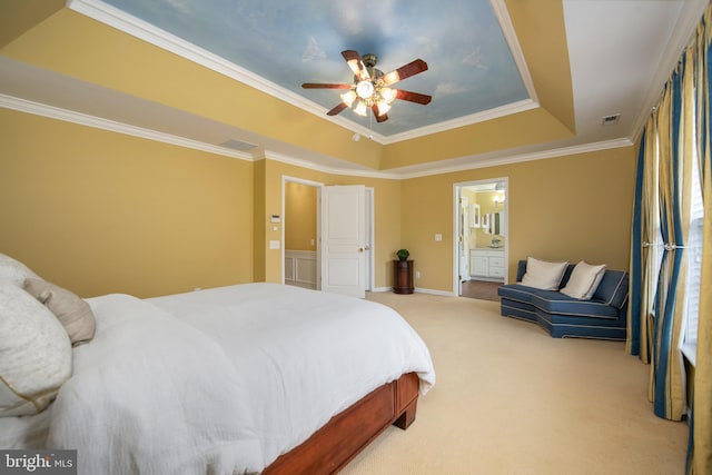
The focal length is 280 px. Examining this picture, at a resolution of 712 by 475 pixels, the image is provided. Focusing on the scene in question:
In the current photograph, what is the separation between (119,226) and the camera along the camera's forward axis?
3410mm

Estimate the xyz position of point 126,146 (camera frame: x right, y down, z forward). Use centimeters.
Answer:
(-279, -111, 344)

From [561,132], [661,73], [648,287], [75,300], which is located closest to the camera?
[75,300]

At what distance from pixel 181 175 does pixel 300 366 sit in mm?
3764

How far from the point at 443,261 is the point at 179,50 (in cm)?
514

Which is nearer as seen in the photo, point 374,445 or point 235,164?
point 374,445

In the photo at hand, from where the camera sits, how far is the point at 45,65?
2244mm

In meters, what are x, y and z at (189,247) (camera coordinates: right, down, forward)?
(-2.37, 0.14, 4.03)

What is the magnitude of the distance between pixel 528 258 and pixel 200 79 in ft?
16.6

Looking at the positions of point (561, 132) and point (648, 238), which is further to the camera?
point (561, 132)

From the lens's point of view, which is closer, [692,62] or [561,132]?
[692,62]

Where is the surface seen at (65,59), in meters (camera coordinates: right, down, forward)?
(-2.38, -1.45, 2.31)

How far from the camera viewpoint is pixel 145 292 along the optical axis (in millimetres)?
3629

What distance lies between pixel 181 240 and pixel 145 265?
0.53m

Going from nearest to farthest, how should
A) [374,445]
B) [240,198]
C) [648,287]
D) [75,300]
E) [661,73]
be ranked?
[75,300] < [374,445] < [661,73] < [648,287] < [240,198]

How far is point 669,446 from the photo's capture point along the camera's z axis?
5.42ft

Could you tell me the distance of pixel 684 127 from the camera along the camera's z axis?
5.82 ft

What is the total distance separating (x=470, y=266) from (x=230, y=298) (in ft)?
23.7

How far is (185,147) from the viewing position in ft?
13.0

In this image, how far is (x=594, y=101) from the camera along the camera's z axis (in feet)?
9.52

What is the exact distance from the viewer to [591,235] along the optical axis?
4.30 meters

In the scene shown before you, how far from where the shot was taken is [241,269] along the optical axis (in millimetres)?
4602

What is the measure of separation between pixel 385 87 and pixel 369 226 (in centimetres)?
353
